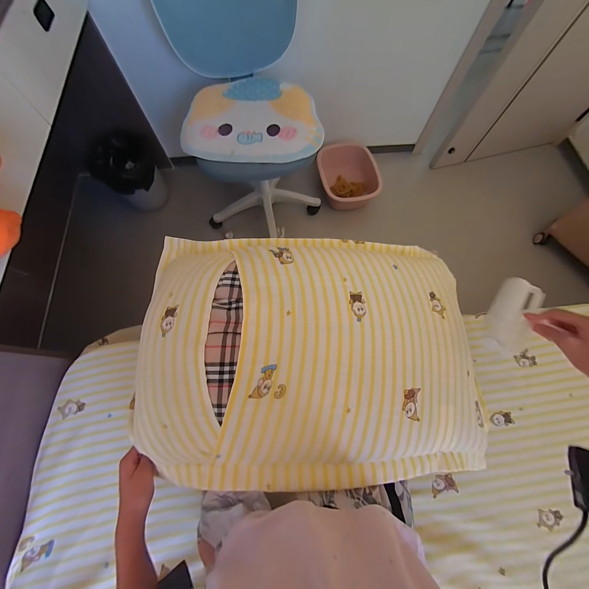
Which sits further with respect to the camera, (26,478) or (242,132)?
(242,132)

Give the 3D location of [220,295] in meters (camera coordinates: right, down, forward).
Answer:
(-0.127, 0.002, 0.431)

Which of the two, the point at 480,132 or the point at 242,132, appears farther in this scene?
the point at 480,132

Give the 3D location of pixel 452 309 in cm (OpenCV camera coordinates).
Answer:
(31.5, 3.0, 49.7)

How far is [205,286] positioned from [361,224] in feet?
3.647

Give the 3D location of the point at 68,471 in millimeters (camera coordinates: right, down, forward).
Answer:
(-432, 339, 479)

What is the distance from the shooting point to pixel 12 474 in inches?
17.61

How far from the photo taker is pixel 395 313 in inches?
17.40

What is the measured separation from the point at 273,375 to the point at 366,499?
0.239 meters

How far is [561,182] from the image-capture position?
1.538 m

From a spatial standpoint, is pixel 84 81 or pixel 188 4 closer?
pixel 188 4

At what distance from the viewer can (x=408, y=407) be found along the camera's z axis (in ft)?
1.296

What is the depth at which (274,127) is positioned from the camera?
0.822 m

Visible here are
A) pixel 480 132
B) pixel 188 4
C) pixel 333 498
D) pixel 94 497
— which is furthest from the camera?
pixel 480 132

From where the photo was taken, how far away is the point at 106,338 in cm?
65.6

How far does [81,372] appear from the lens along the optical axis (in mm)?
554

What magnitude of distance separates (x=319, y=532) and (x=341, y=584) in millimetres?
58

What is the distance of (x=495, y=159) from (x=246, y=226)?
50.81 inches

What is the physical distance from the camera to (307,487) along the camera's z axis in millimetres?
363

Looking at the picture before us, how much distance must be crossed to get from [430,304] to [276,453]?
0.370m

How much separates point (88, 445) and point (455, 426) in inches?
27.44

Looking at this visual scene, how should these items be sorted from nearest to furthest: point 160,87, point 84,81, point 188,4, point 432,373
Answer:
point 432,373 < point 188,4 < point 84,81 < point 160,87

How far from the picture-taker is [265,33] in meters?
0.838
